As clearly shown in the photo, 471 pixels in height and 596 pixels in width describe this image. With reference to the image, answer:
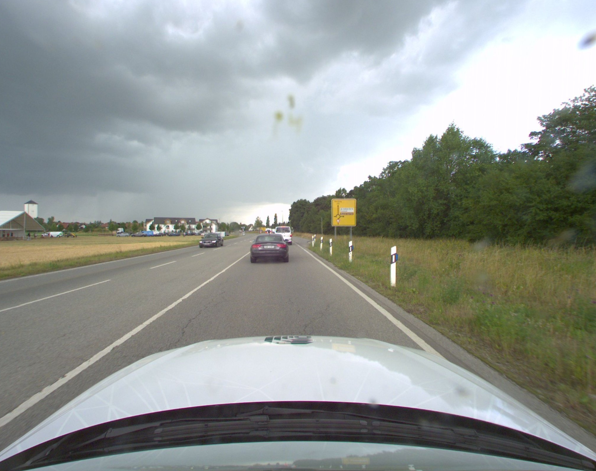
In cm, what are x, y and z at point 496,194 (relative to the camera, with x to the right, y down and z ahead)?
(1121, -228, 1673)

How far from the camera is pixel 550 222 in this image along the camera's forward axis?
15.2 metres

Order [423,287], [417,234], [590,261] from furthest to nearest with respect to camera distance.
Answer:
[417,234] → [590,261] → [423,287]

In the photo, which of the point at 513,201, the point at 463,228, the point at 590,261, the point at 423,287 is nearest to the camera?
the point at 423,287

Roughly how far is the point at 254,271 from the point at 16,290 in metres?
6.89

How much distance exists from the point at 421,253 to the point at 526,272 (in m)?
5.96

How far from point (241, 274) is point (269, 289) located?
2567 mm

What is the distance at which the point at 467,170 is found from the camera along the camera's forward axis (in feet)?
76.7

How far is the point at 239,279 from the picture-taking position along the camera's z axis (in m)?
8.88

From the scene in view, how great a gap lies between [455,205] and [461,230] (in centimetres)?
219

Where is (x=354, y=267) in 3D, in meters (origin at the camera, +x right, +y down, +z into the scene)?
(2.09, 1.20, 11.01)

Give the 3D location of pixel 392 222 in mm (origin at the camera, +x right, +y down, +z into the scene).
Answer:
(10833, -1538, 33506)

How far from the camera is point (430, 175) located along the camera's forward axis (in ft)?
81.6

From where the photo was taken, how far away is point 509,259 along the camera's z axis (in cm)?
1016

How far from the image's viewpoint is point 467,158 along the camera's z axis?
75.1ft

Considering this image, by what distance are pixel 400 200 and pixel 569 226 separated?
1252 centimetres

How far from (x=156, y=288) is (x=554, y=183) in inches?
707

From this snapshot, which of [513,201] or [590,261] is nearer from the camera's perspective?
[590,261]

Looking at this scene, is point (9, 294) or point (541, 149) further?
point (541, 149)

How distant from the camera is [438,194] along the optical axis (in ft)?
83.1

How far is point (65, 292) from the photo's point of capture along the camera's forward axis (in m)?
7.33

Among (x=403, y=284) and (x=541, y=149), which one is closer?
(x=403, y=284)

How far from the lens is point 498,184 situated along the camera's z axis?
17.3 metres
